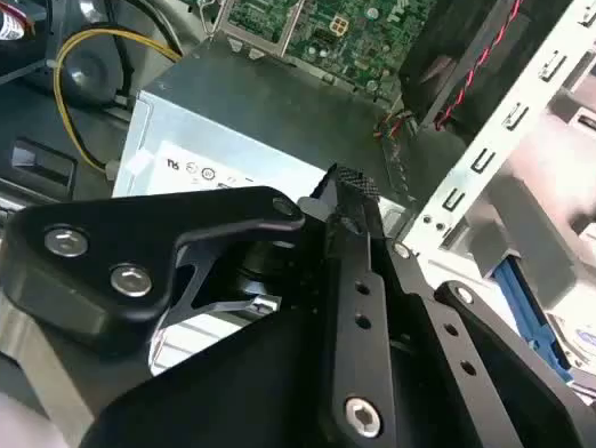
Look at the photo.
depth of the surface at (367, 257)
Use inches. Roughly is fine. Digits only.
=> 4
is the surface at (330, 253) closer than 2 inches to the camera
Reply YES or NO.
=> NO
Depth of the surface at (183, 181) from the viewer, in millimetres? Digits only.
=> 223
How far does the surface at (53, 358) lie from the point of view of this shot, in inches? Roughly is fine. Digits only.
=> 3
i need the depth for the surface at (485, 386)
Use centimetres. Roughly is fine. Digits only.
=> 8
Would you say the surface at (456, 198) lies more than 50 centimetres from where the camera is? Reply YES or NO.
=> NO
